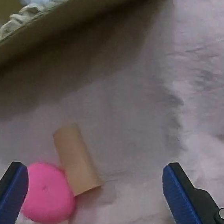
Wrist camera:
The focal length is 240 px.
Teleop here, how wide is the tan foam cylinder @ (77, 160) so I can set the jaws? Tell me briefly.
Measured across, the tan foam cylinder @ (77, 160) comes to 2.2 cm.

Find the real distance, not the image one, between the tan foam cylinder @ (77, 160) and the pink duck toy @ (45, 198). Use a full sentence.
The segment joining the tan foam cylinder @ (77, 160) and the pink duck toy @ (45, 198) has a length of 3.5 cm.

